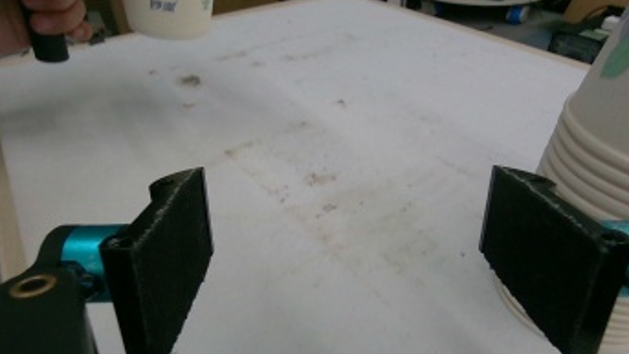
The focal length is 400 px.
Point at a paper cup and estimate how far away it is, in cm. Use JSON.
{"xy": [167, 17], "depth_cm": 24.7}
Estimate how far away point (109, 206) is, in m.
0.256
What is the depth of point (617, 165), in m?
0.128
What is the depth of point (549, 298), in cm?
8.3
